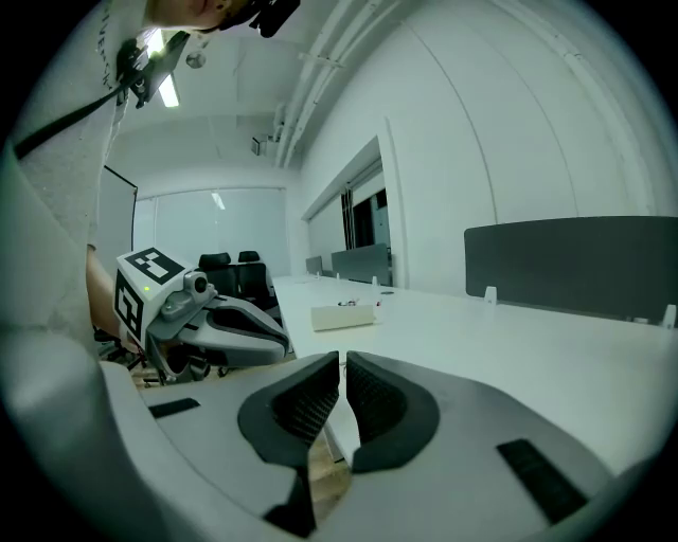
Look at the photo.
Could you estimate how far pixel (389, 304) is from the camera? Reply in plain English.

The camera sees pixel (389, 304) at a depth of 59.1 cm.

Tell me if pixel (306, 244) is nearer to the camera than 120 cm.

Nope

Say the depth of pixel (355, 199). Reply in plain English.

Pixel (355, 199) sits 163.2 cm from the camera.

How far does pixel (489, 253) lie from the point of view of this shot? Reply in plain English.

The camera sees pixel (489, 253) at a depth of 40.7 cm.

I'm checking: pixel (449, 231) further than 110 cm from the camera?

Nope

